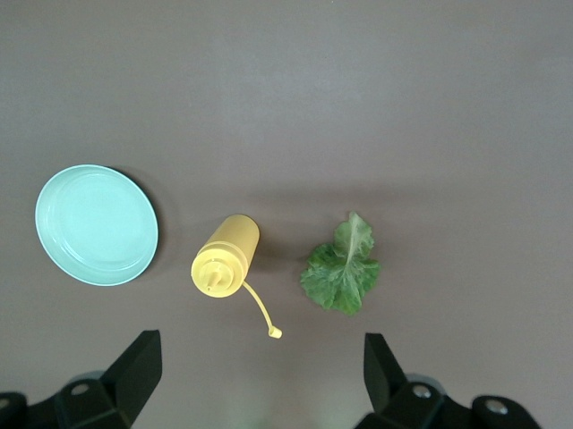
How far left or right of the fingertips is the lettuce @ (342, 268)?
Should be 0.099 m to the right.
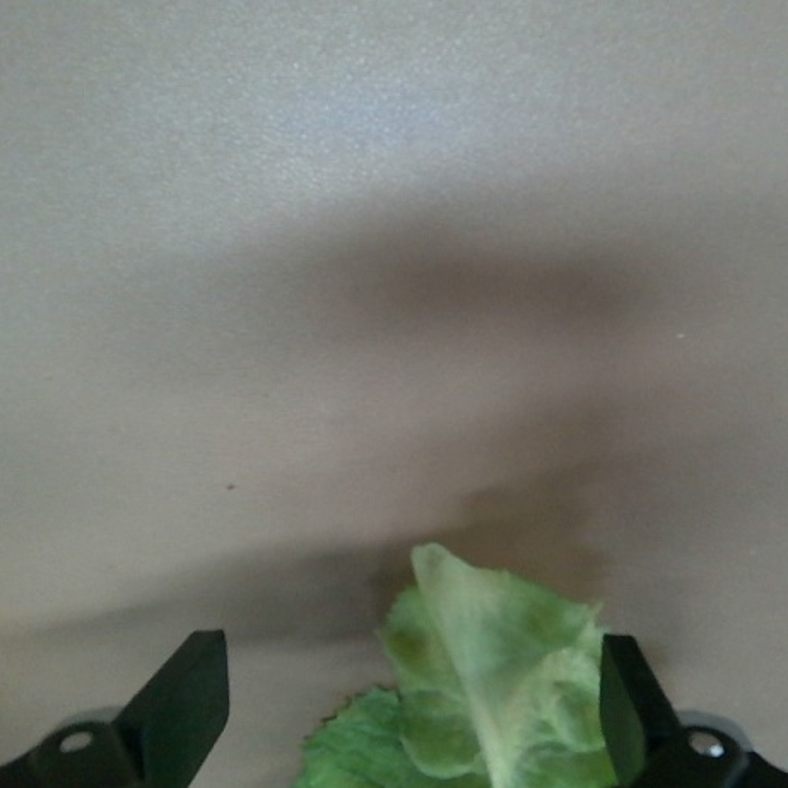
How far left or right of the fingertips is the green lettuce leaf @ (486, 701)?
Should be 0.016 m to the right.
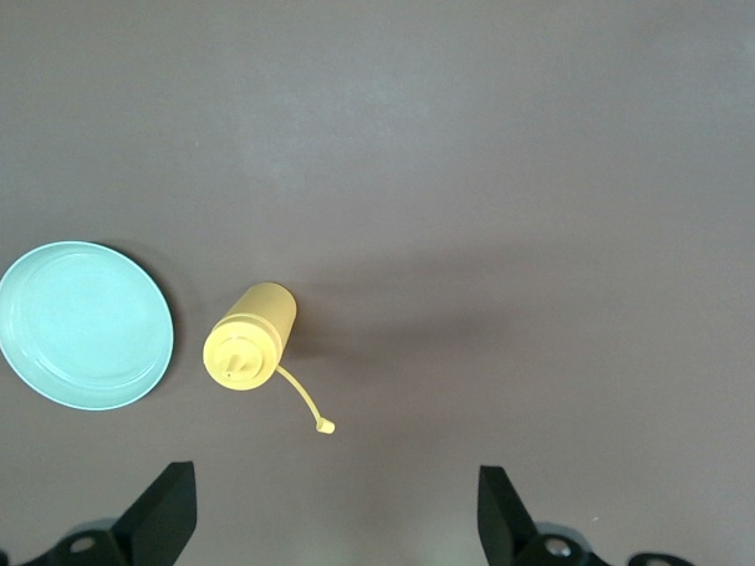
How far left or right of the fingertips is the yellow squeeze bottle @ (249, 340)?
Should be 0.090 m to the left.
